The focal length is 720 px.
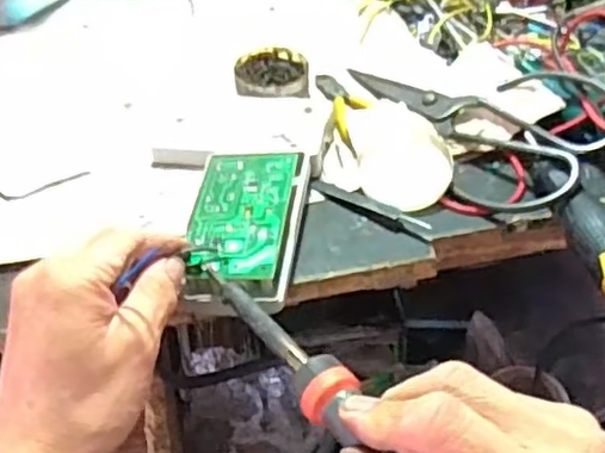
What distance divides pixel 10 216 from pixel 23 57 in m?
0.222

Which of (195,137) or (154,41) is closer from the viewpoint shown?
(195,137)

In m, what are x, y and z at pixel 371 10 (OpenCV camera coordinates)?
(0.053, -0.171, 0.579)

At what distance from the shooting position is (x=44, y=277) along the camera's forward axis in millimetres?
308

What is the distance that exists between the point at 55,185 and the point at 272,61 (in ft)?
0.597

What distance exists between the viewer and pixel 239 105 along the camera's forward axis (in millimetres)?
499

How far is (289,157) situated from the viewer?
0.434 meters

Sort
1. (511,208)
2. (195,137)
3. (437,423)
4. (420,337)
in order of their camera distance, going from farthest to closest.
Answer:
(420,337)
(195,137)
(511,208)
(437,423)

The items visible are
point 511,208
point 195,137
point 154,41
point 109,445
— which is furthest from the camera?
point 154,41

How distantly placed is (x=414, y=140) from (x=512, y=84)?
7.0 cm

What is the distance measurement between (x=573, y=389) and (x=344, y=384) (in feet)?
0.859

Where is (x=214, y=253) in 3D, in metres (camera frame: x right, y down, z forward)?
(-0.048, 0.014, 0.382)

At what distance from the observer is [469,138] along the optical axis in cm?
45.9

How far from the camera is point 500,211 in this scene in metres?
0.423

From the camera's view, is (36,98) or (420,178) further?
(36,98)

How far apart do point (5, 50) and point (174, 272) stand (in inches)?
14.59

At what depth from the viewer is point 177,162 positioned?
470 mm

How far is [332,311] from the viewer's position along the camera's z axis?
22.09 inches

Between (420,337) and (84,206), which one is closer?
(84,206)

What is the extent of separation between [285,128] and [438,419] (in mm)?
271

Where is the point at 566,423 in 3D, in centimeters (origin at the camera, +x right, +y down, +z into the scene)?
(8.9, 6.8, 25.7)

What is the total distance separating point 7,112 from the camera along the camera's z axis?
537 mm

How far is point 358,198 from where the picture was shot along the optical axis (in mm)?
434
